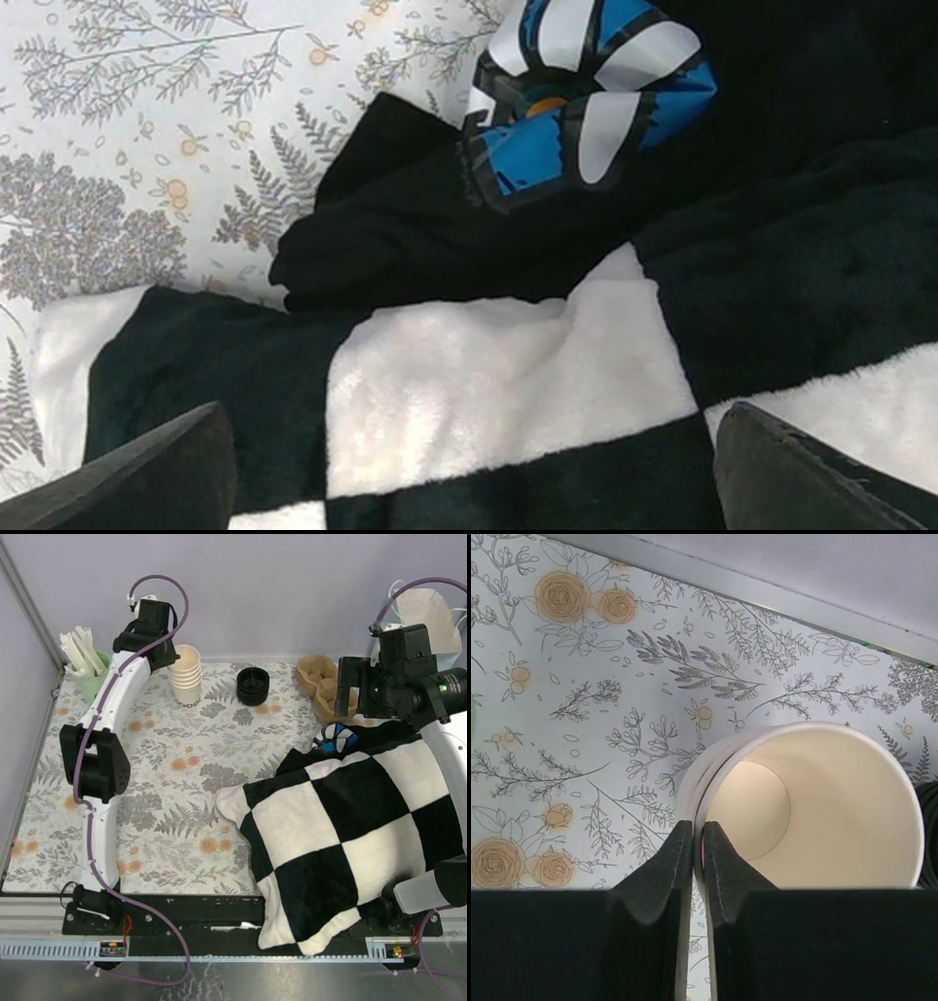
The checked blanket at column 812, row 325 lies to the gripper's right.
From where the picture was taken, the checked blanket at column 812, row 325 is about 27.9 centimeters away.
